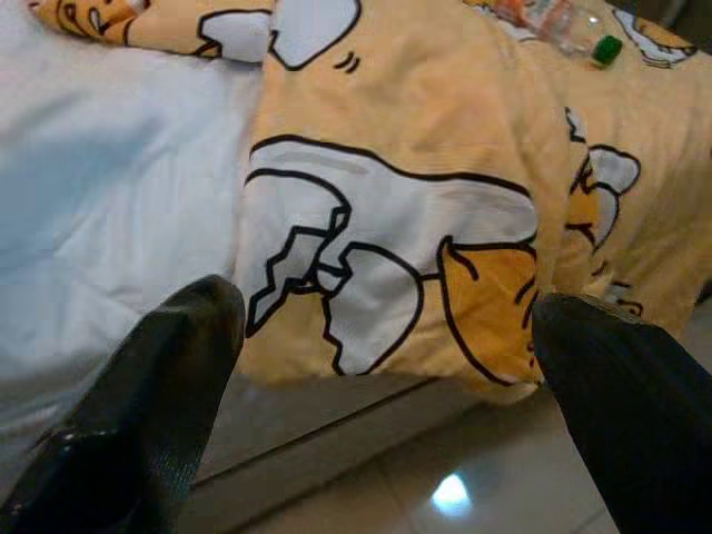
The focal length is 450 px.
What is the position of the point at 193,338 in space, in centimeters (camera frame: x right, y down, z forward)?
(-2.6, 1.2, 7.4)

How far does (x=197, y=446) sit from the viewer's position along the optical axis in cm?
7.9

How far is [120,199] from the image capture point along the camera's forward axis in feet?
1.123

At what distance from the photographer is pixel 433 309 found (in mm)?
417

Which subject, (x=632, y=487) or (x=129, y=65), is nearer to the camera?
(x=632, y=487)

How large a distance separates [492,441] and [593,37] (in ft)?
2.285

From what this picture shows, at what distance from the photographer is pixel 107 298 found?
12.48 inches

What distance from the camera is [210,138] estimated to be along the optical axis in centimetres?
39.0

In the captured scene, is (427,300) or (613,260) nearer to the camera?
(427,300)

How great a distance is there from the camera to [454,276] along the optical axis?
41.1 centimetres

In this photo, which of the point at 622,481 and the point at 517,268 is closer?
the point at 622,481

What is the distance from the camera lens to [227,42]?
1.479 ft

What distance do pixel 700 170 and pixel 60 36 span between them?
83.8 cm

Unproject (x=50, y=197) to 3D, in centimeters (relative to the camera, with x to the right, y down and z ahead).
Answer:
(-22.1, -4.8, 32.9)

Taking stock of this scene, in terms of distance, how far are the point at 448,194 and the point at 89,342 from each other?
12.05 inches

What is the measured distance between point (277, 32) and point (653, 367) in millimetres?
426

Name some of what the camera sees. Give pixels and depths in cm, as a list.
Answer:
- green cap [606,50]: 58.3 cm

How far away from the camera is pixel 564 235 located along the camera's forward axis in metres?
0.451
